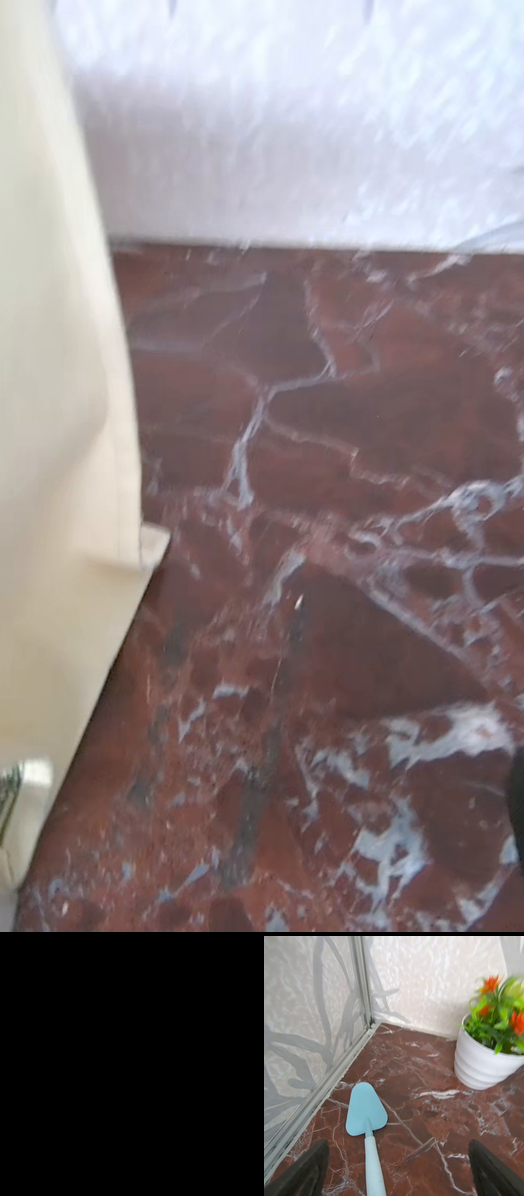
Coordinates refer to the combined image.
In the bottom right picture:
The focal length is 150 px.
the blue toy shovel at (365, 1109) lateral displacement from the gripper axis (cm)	left by 6.3
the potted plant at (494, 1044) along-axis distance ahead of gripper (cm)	16.1
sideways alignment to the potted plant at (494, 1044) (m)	right by 0.152
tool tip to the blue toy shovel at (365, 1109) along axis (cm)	14.4
